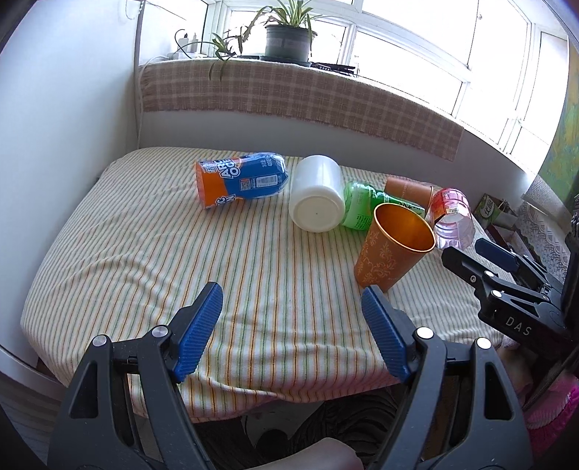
(1) Can you tell me which is farther away, the spot at (x=380, y=377) or the striped cloth at (x=142, y=260)?
Solution: In terms of distance to the camera, between the spot at (x=380, y=377) and the striped cloth at (x=142, y=260) the larger belongs to the striped cloth at (x=142, y=260).
(2) How far does the spot at (x=231, y=302) lie from the point of view of this shot, in inches?
Solution: The spot at (x=231, y=302) lies at roughly 8.0 inches from the camera.
(3) If I'm looking through this camera, how far away is the spot at (x=175, y=149), in inches?
Solution: The image puts the spot at (x=175, y=149) at a depth of 16.0 inches.
(4) Find the depth of the spot at (x=452, y=180). (in inches)
Solution: Relative to the camera, the spot at (x=452, y=180) sits at a depth of 23.6 inches.
(5) How far is the spot at (x=97, y=190) from where the picture was taken, in inches?
Solution: The spot at (x=97, y=190) lies at roughly 11.0 inches from the camera.
(6) Which of the spot at (x=455, y=336) and the spot at (x=122, y=119) is at the front, depth-wise?
Solution: The nearer to the camera, of the spot at (x=455, y=336) and the spot at (x=122, y=119), is the spot at (x=455, y=336).
(7) distance the striped cloth at (x=142, y=260) and the spot at (x=231, y=302)
(in inches)
Solution: Between the striped cloth at (x=142, y=260) and the spot at (x=231, y=302), the distance is 4.4 inches.
